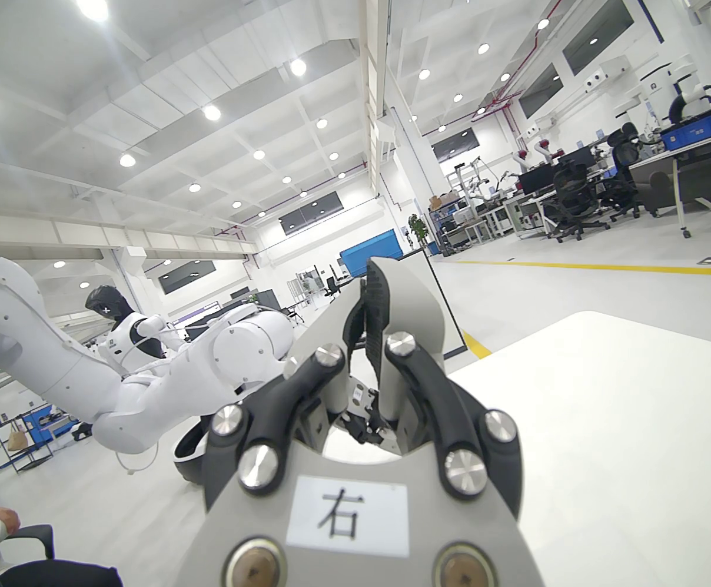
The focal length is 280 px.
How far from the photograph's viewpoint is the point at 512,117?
6.863 meters

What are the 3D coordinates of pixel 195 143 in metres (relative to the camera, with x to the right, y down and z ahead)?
(-2.609, -2.442, 4.250)

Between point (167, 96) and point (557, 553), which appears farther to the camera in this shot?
point (167, 96)

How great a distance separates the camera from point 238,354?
1.168ft

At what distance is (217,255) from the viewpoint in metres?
7.200

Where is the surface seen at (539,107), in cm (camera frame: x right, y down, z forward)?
(469.5, -470.9, 663.4)

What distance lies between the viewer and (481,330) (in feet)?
8.236

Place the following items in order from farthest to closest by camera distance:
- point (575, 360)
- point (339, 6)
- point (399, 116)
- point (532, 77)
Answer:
point (532, 77), point (399, 116), point (339, 6), point (575, 360)

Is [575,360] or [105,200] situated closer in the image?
[575,360]

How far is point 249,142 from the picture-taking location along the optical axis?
492.1 centimetres

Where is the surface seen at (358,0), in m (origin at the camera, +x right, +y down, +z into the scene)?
(0.053, -3.690, 3.110)

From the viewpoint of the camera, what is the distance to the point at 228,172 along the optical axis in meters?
5.463

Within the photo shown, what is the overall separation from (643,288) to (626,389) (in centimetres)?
215.2

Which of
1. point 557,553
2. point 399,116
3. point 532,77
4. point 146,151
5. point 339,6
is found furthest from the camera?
point 532,77

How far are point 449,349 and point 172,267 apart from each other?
22.646ft

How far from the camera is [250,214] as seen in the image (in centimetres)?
719.7

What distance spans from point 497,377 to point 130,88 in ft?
15.328

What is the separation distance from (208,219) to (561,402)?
7633 mm

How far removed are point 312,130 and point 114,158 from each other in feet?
11.516

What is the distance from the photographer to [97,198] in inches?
174.31

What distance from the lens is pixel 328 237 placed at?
22.675ft

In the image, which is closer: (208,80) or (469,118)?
(208,80)

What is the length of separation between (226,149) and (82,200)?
2.625 m
